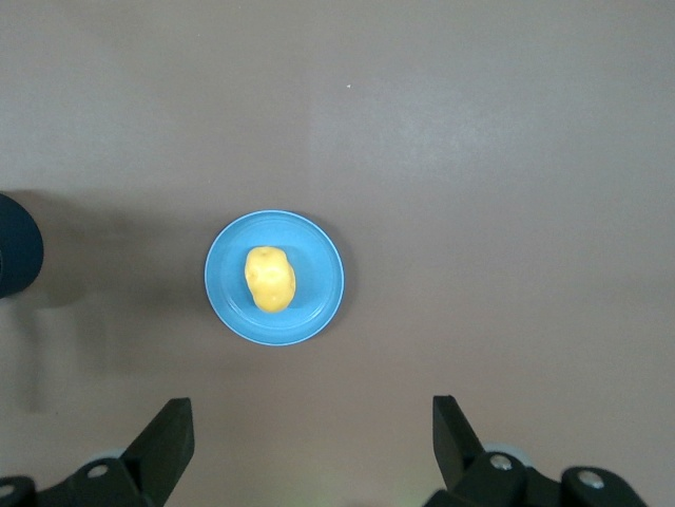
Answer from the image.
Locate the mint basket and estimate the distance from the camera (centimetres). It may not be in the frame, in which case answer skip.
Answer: skip
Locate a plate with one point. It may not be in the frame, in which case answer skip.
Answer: x=317, y=306
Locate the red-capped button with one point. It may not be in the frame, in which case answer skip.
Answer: skip
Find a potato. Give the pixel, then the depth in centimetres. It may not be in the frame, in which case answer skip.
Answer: x=269, y=279, 54 cm
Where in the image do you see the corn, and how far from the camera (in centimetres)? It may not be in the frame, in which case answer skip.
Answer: skip
